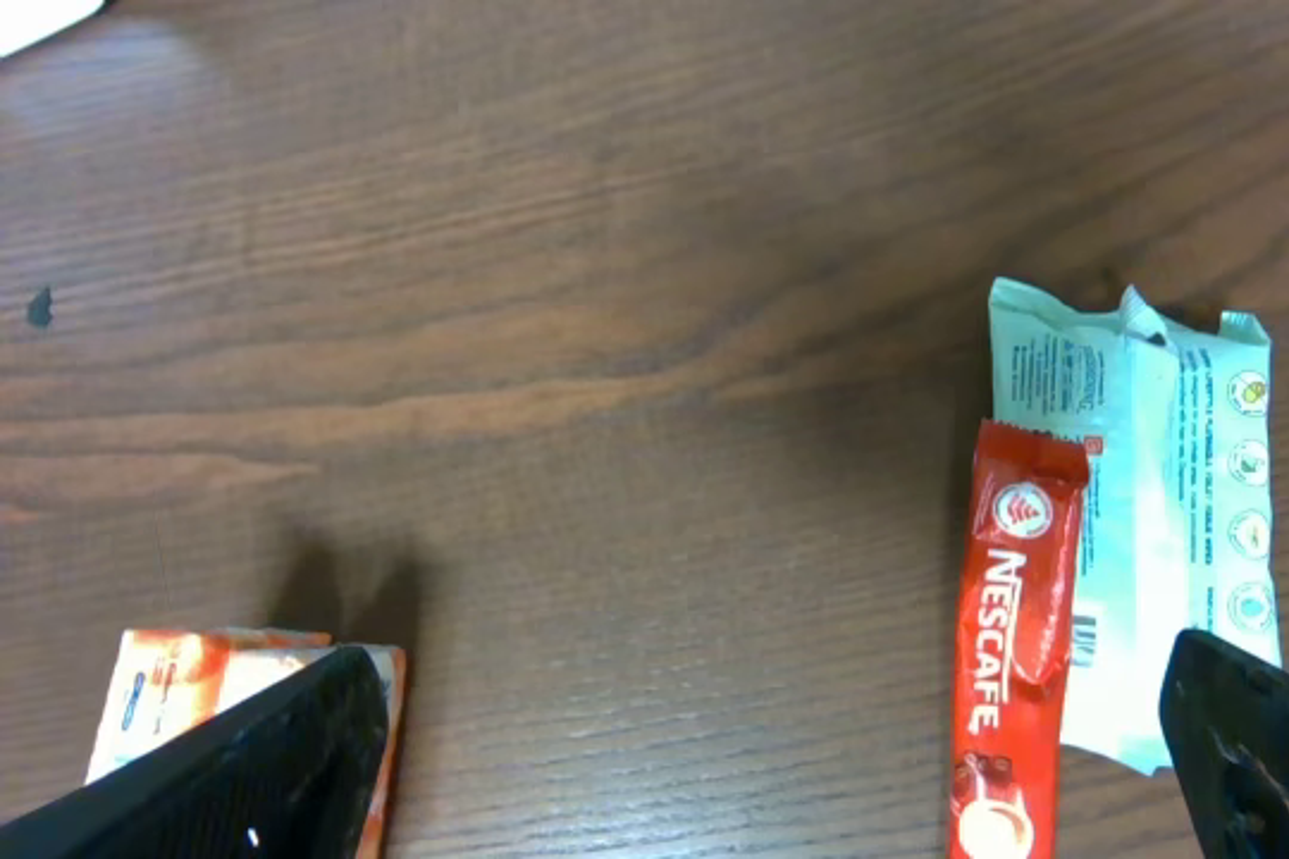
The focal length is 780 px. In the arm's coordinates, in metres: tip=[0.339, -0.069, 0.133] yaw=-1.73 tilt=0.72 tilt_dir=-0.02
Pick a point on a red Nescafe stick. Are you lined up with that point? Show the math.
Red Nescafe stick: pixel (1008, 645)
Where the gripper would land if it went straight down: (812, 676)
Offset right in the picture ≈ 0.051 m
Offset up in the picture ≈ 0.009 m
Picture right, in the arm's axes = (cos(yaw), sin(yaw)) = (cos(-1.73), sin(-1.73)) = (-0.159, -0.987)
Picture up, in the arm's axes = (-sin(yaw), cos(yaw)) = (0.987, -0.159)
Move = offset right × picture right + offset up × picture up = 0.051 × (-0.159, -0.987) + 0.009 × (0.987, -0.159) = (0.001, -0.052) m
New position = tip + move = (0.339, -0.069) + (0.001, -0.052) = (0.340, -0.121) m
Length of the move = √(0.001² + (-0.052)²) = 0.052 m
Lined up (within 0.02 m)? 0.052 ≥ 0.02, so no
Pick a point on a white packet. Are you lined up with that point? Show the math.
White packet: pixel (1173, 516)
Where the gripper would land if it went straight down: (812, 676)
Offset right in the picture ≈ 0.098 m
Offset up in the picture ≈ 0.042 m
Picture right, in the arm's axes = (cos(yaw), sin(yaw)) = (cos(-1.73), sin(-1.73)) = (-0.159, -0.987)
Picture up, in the arm's axes = (-sin(yaw), cos(yaw)) = (0.987, -0.159)
Move = offset right × picture right + offset up × picture up = 0.098 × (-0.159, -0.987) + 0.042 × (0.987, -0.159) = (0.026, -0.103) m
New position = tip + move = (0.339, -0.069) + (0.026, -0.103) = (0.365, -0.172) m
Length of the move = √(0.026² + (-0.103)²) = 0.106 m
Lined up (within 0.02 m)? 0.106 ≥ 0.02, so no
